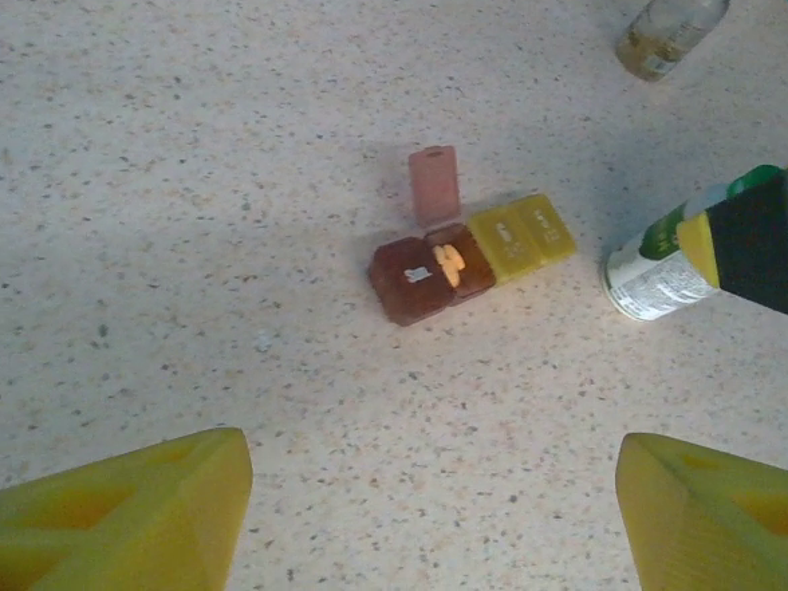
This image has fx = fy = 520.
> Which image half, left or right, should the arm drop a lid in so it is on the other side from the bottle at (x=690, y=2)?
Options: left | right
left
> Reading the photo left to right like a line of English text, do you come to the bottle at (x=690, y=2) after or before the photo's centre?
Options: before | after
after
